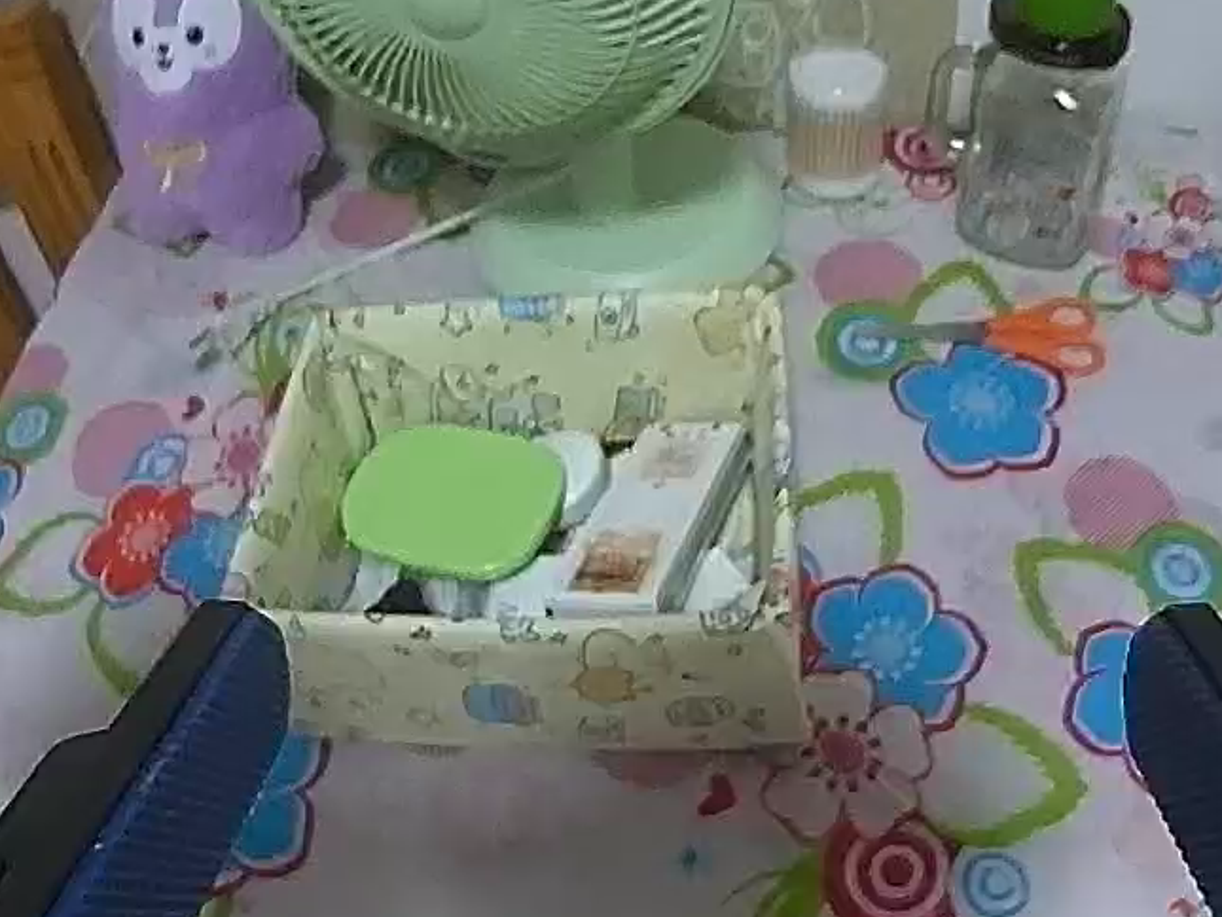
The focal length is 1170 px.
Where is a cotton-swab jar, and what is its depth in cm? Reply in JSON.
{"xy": [838, 124], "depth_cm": 63.7}
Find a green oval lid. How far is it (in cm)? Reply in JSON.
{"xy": [453, 503], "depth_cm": 46.1}
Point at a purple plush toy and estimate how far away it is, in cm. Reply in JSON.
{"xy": [203, 67], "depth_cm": 59.6}
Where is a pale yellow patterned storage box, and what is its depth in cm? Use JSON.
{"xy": [525, 683], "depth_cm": 37.9}
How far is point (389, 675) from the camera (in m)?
0.382
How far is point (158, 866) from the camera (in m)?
0.080
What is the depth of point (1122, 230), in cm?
63.8
